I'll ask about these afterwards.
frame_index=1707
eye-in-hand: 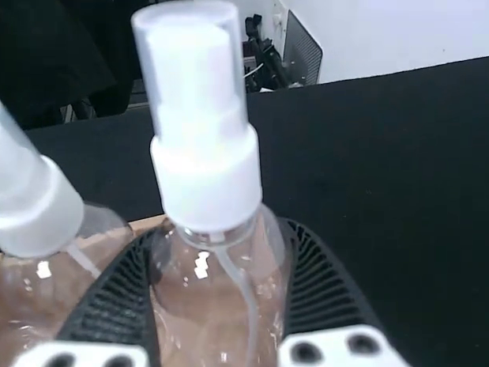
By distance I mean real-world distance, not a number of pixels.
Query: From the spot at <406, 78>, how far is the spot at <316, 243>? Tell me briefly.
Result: Close to 25.0 centimetres.
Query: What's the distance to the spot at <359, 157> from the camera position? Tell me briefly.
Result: Estimated at 25.3 centimetres.
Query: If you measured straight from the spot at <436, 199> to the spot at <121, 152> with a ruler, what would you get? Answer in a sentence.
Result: That's roughly 21.6 centimetres.
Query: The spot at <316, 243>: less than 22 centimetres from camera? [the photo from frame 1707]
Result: Yes
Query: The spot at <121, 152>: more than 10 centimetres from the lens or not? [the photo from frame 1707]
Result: Yes
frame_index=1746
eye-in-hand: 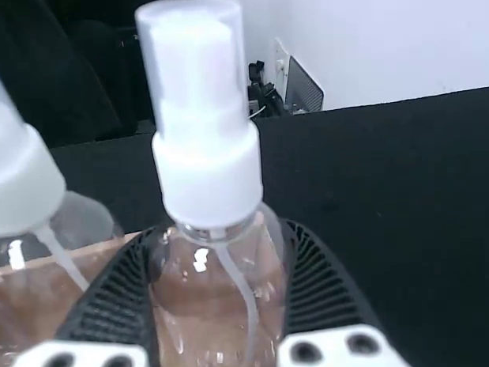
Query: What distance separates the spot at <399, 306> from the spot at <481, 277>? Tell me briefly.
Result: 4.9 centimetres
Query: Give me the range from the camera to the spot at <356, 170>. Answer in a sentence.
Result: Its depth is about 25.0 centimetres.
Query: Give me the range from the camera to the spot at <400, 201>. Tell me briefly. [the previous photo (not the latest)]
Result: 22.9 centimetres from the camera.
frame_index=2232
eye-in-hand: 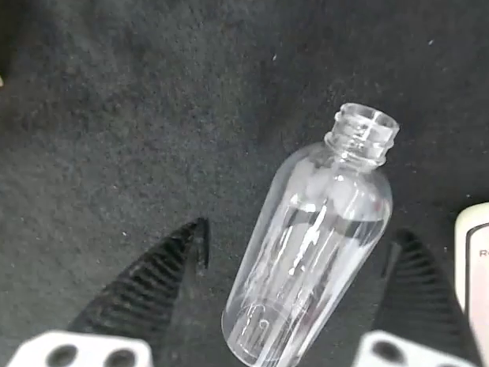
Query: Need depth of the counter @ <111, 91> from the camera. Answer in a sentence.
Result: The counter @ <111, 91> sits about 13.3 centimetres away.
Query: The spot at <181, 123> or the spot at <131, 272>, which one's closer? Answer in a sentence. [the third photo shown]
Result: Pretty sure it's the spot at <131, 272>.
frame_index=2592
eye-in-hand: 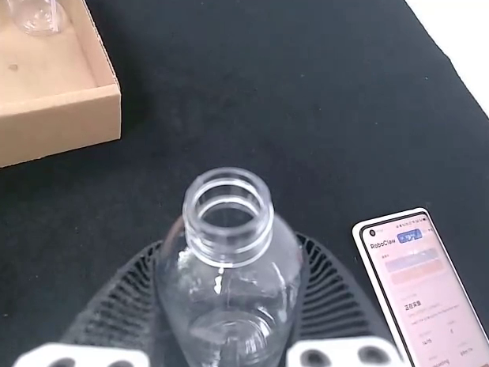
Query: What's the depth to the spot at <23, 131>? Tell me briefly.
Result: Around 20.2 centimetres.
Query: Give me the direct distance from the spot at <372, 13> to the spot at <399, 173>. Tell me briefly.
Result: Close to 17.2 centimetres.
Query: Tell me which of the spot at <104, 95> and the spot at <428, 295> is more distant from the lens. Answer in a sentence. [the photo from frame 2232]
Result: That would be the spot at <104, 95>.
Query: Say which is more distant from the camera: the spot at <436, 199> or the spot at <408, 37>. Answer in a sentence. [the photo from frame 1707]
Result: The spot at <408, 37> lies farther out.
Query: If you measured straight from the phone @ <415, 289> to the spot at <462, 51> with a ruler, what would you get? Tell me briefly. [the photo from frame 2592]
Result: About 27.1 centimetres, straight-line.
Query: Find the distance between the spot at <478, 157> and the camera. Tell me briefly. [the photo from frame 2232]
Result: Somewhere near 13.6 centimetres.
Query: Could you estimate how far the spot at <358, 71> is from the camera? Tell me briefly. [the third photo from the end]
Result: 75.0 centimetres.
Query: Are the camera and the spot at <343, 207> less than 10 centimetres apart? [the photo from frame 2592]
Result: No
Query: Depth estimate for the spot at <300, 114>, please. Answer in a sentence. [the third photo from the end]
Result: That's 30.1 centimetres.
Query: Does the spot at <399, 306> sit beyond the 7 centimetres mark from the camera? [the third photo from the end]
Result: Yes
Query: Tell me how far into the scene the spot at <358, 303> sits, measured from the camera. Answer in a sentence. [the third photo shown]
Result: It's 18.2 centimetres away.
